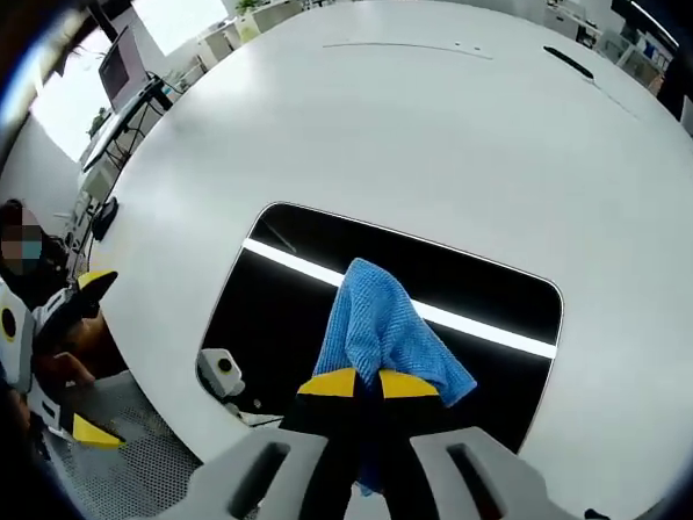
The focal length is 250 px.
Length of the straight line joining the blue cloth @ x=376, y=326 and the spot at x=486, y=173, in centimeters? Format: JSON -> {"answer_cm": 14.6}
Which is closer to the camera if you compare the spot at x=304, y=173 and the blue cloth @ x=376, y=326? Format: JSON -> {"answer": "blue cloth @ x=376, y=326"}
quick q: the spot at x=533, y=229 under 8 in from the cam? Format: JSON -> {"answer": true}
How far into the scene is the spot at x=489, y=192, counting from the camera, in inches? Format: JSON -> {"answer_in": 6.0}
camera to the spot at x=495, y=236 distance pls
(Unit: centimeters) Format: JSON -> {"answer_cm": 14.1}
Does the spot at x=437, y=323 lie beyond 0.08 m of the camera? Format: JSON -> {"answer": true}
